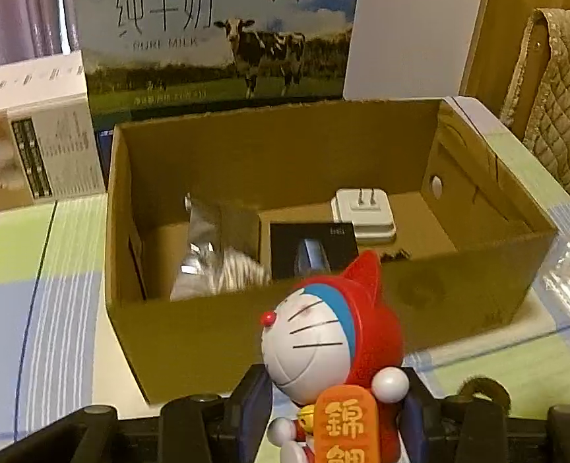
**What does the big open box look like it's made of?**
It seems to be made of brown cardboard.

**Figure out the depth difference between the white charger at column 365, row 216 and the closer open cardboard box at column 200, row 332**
18.5 cm.

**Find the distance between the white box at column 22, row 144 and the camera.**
47.9 cm.

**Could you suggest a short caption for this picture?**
Gripper holding a cat-like figurine by an open box

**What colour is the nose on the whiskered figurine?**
The figurine's nose is red.

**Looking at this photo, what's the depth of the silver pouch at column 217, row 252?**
41.8 cm.

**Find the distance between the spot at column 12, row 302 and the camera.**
43.6 cm.

